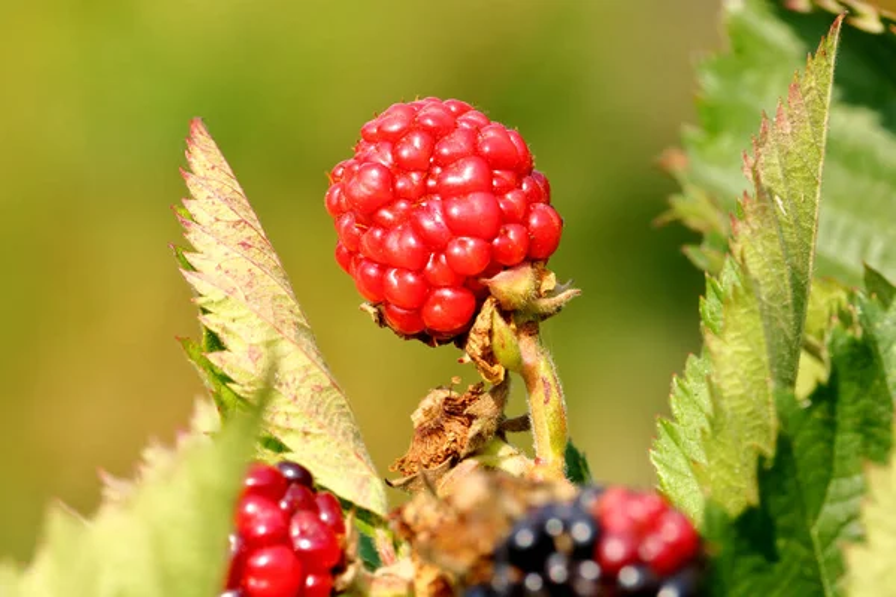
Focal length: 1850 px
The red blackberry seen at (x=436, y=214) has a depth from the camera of 0.141 m.
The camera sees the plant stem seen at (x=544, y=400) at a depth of 0.138 m.
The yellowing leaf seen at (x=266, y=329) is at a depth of 0.139 m.
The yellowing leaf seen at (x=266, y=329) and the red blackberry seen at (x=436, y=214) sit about 0.016 m from each other.
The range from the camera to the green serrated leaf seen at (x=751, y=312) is 0.123 m.
